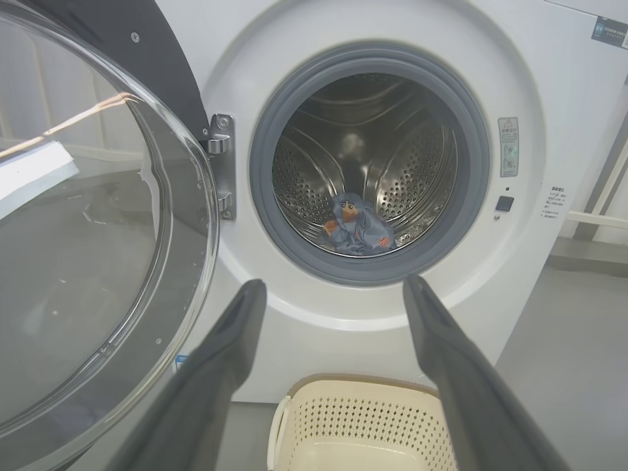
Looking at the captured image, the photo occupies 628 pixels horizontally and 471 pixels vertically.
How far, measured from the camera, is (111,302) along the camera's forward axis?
0.298 m

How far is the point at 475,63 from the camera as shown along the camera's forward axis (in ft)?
1.250

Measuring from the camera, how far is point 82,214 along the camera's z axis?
24.3cm

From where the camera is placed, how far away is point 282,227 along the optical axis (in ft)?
1.560

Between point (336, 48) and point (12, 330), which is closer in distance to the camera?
point (12, 330)

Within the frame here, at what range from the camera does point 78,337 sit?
275 millimetres

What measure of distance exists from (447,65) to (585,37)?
0.163 metres

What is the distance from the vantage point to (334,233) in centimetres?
63.7

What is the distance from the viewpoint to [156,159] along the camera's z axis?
0.284 m

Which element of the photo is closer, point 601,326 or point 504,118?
point 504,118

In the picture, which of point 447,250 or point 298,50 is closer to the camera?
point 298,50

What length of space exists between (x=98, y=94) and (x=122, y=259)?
0.449 ft

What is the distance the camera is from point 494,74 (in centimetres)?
38.5

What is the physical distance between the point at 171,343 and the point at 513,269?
1.574 feet

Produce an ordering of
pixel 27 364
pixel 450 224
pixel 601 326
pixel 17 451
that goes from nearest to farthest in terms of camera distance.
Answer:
1. pixel 17 451
2. pixel 27 364
3. pixel 450 224
4. pixel 601 326

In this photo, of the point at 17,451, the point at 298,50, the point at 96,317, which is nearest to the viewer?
the point at 17,451

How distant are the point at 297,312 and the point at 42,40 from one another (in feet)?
1.410

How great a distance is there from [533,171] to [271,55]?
0.380 metres

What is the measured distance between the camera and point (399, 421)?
21.71 inches

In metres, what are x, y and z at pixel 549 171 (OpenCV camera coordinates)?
(0.324, -0.089, 0.413)

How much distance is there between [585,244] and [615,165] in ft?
1.348

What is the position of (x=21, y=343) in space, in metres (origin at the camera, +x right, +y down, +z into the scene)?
(-0.203, 0.075, 0.229)

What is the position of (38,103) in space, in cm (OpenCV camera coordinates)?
(-15.9, -7.6, 19.5)
